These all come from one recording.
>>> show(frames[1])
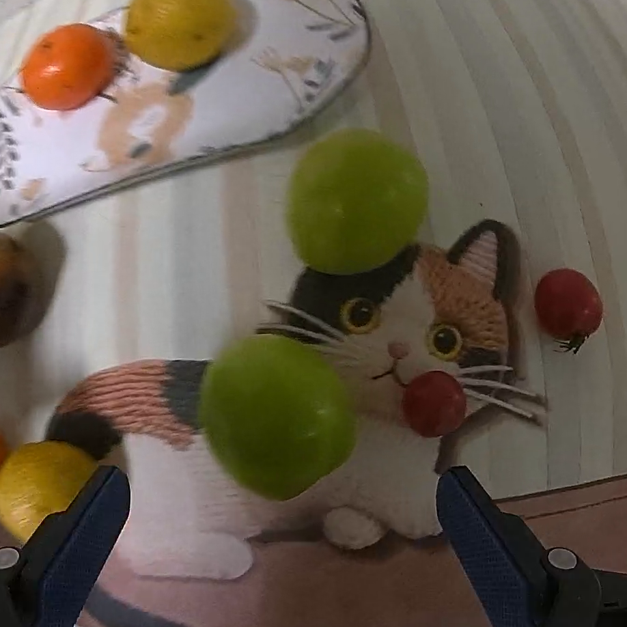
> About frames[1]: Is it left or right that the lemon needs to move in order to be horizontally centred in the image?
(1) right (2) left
1
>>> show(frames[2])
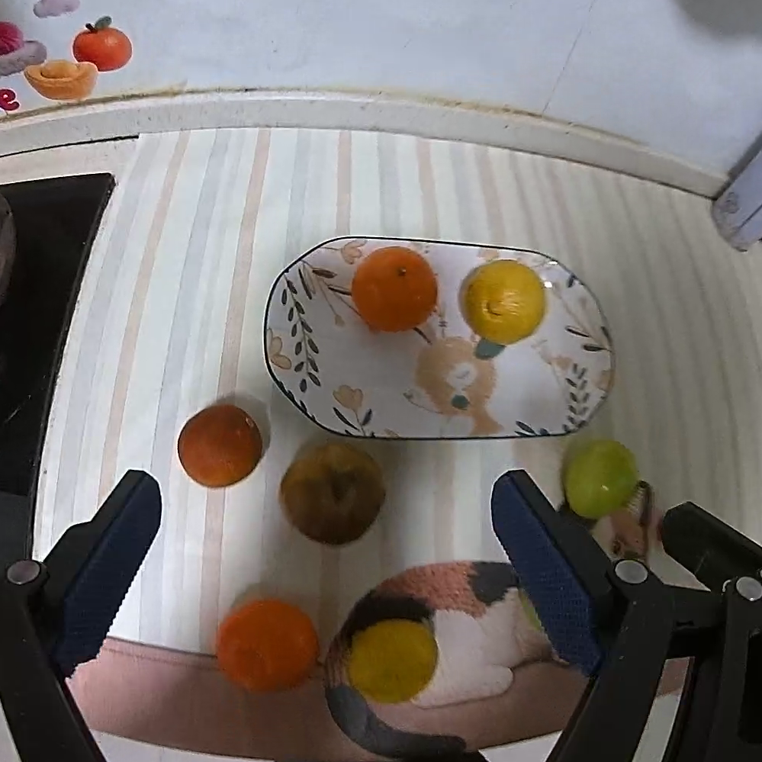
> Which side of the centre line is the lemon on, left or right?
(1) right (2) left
1
